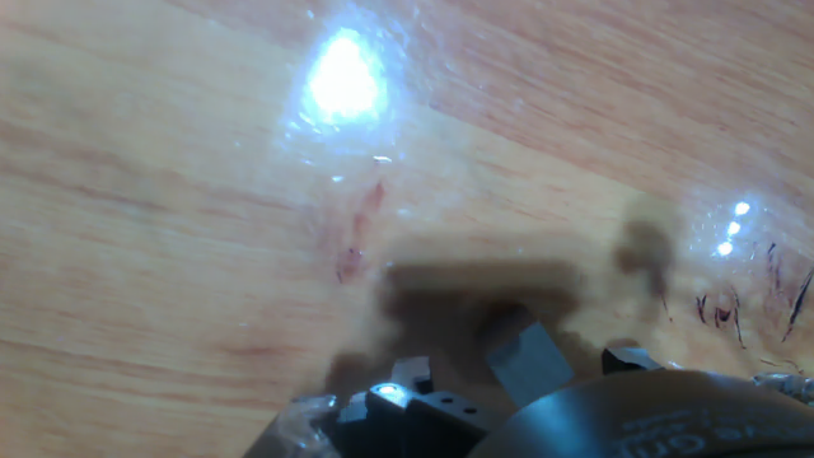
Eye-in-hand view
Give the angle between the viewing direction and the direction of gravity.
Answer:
About 5 deg.
